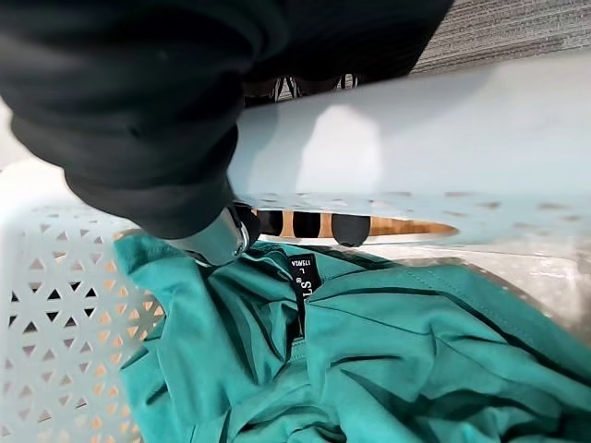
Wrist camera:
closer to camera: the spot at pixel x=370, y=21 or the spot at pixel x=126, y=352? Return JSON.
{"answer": "spot at pixel x=370, y=21"}
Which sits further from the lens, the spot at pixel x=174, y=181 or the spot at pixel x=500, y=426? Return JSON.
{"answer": "spot at pixel x=500, y=426"}
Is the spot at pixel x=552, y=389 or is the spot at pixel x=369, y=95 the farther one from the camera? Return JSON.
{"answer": "spot at pixel x=552, y=389"}
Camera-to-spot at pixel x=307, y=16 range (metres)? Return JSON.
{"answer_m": 0.051}
